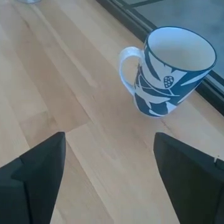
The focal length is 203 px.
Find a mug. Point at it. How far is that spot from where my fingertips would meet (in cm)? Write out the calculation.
Where the fingertips would meet: pixel (110, 146), depth ≈ 10.9 cm
Mug: pixel (168, 71), depth ≈ 22.9 cm
Ahead = object depth - fingertip depth = 22.9 - 10.9 = 12.0 cm
Right of the fingertips ≈ 7.8 cm
Down from the fingertips ≈ -6.4 cm
Straight-line distance = √(ahead² + right² + down²) = √(12.0² + 7.8² + (-6.4)²) = 15.7 cm
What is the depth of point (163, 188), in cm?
25.0
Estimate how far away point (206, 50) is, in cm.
25.8
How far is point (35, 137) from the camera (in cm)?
27.6
